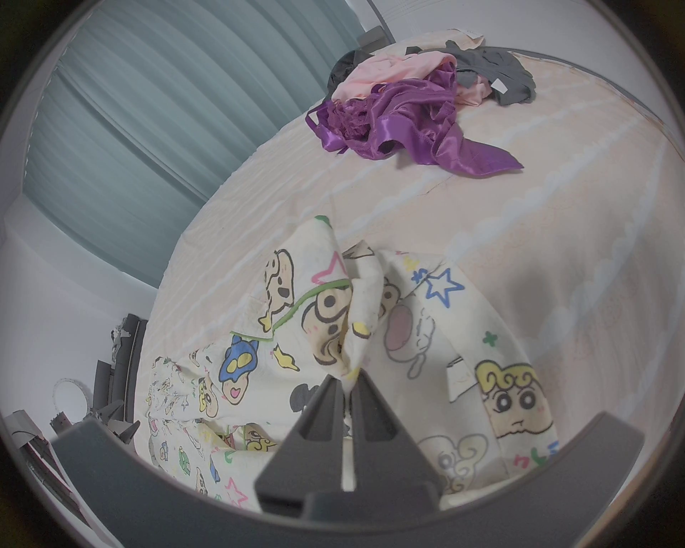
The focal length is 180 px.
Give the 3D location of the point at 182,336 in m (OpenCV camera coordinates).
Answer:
(-0.318, 0.124, 0.287)

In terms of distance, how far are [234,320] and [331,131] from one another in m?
0.323

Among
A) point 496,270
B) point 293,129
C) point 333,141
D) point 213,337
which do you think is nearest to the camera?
point 496,270

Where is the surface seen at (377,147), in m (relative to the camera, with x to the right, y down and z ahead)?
(0.034, -0.118, 0.149)

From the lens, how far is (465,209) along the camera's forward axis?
0.121 meters

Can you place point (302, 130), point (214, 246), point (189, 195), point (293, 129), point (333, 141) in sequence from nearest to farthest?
point (333, 141), point (214, 246), point (302, 130), point (293, 129), point (189, 195)

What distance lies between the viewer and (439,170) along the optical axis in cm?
15.1

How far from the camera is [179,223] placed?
1.322m

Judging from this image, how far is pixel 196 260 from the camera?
1.523 feet

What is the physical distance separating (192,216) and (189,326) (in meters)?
1.599

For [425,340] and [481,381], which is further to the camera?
[425,340]

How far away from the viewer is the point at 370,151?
8.18 inches

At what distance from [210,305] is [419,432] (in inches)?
12.58

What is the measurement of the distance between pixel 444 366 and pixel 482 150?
7.17 inches

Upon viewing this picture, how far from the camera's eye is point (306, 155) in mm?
351

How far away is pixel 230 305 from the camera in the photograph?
225mm

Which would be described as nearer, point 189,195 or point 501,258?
point 501,258

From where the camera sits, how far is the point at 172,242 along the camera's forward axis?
1.425 meters

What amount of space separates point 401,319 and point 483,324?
0.047 m

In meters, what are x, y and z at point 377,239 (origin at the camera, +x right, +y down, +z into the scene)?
(0.030, -0.029, 0.151)

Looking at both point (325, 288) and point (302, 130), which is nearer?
point (325, 288)

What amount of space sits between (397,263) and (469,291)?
0.156ft

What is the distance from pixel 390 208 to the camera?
0.160m
